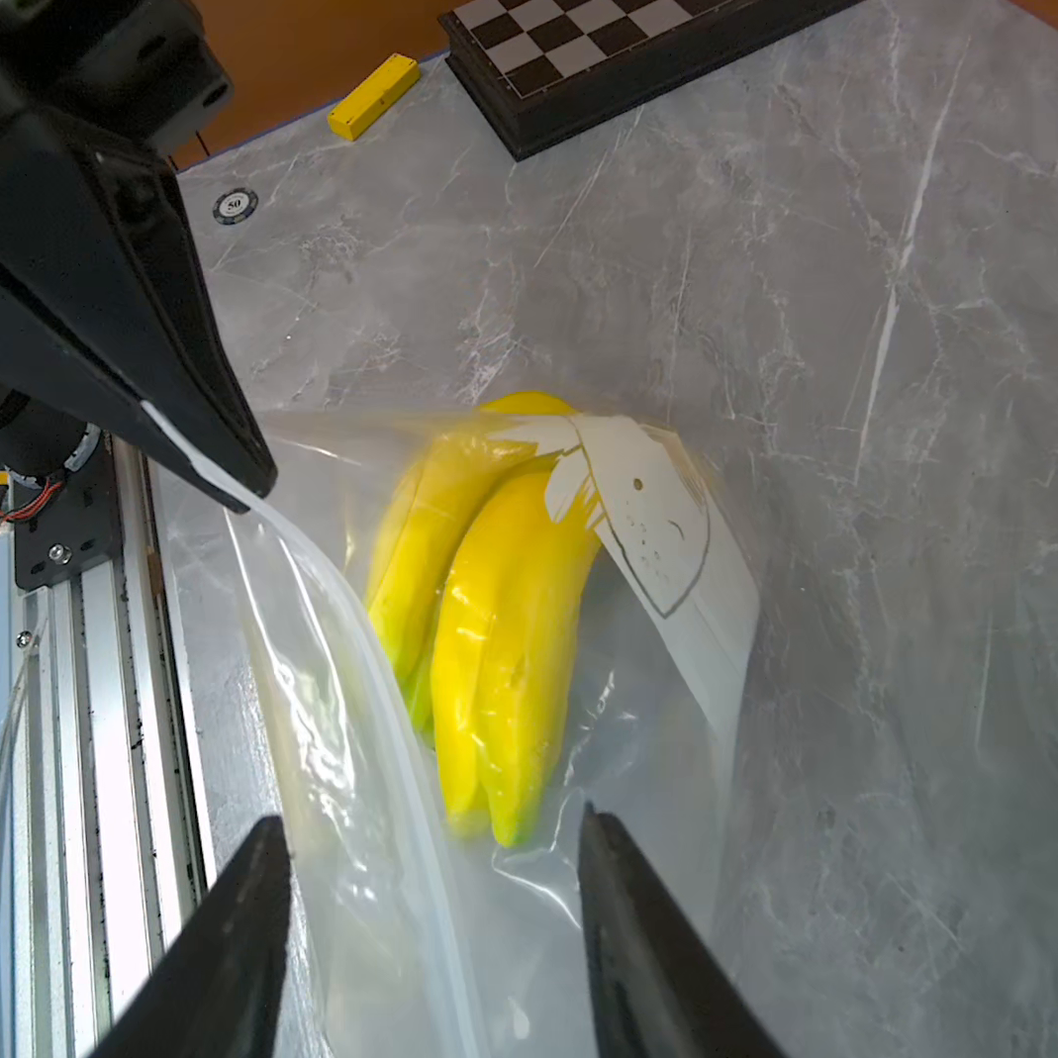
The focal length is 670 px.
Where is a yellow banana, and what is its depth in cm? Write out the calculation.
Location: (519, 573)
Edge pixels: (435, 634), (573, 661)
Size in the image = sqrt((573 - 435)^2 + (661 - 634)^2) = 141 px
Physical size ≈ 5.2 cm
Distance from the camera = focal length * physical size / size in the image = 670 * 5.2 / 141 = 24.7 cm
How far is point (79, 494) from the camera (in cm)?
45.3
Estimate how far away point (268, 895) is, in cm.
8.3
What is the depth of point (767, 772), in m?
0.304
